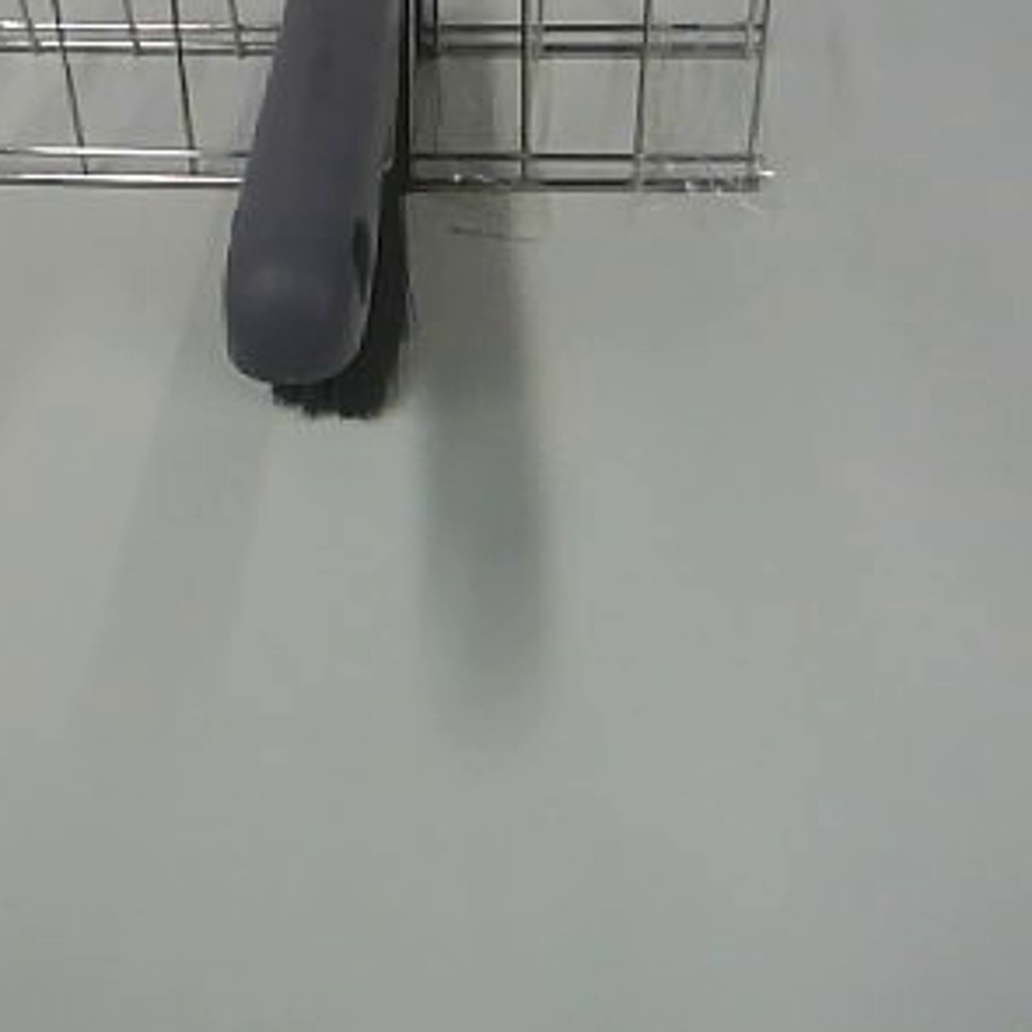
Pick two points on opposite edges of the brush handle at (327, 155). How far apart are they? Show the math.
True size ≈ 2.8 cm
Endpoints: (255, 144), (386, 164)
Size in pixels = √((386 - 255)² + (164 - 144)²) = 133 px
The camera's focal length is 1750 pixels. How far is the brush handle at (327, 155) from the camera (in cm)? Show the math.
Depth = focal length × true size / size in pixels = 1750 × 2.8 / 133 = 36.8 cm
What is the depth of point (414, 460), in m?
0.497
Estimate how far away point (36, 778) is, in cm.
43.1
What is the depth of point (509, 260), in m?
0.552
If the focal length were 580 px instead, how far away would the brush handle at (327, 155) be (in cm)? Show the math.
Depth = focal length × true size / size in pixels = 580 × 2.8 / 133 = 12.2 cm
